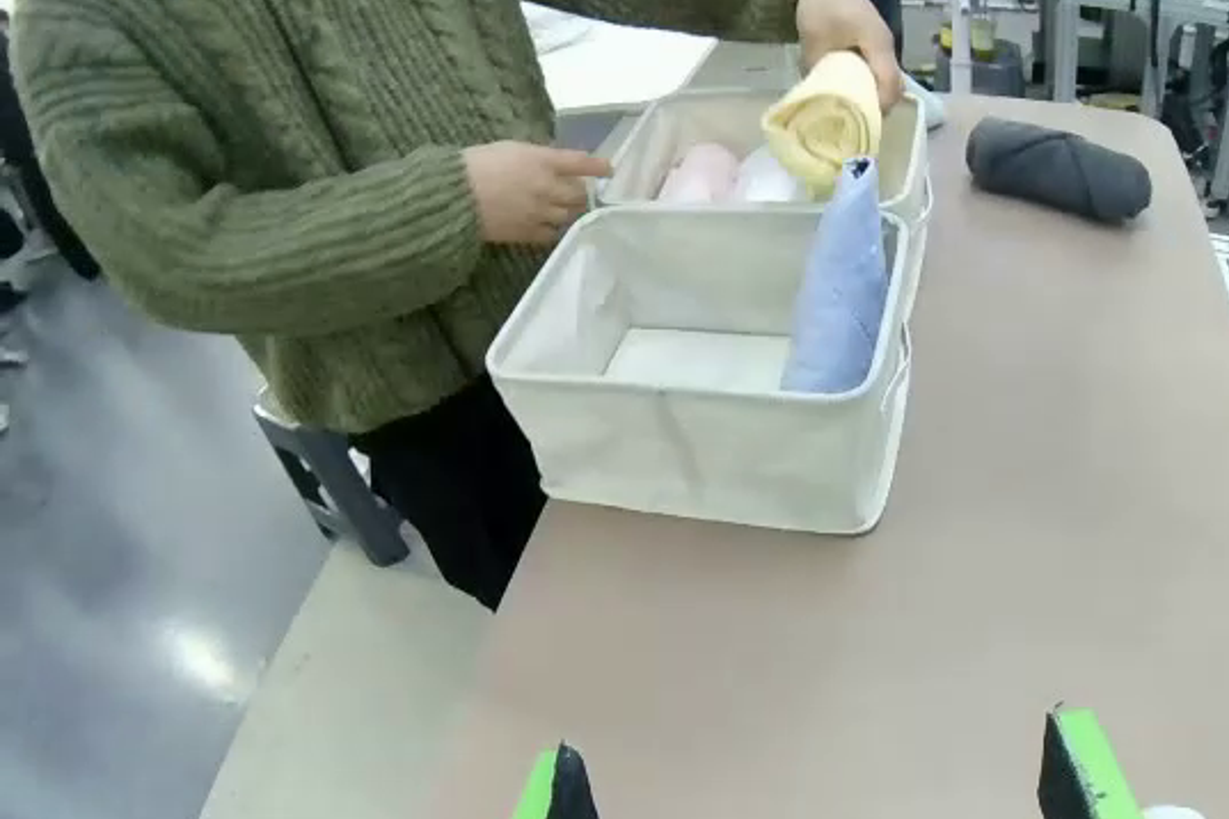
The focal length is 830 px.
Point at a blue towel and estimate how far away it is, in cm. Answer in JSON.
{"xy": [841, 298], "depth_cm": 57.9}
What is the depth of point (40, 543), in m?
2.11
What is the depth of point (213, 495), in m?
2.07
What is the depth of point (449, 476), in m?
0.90
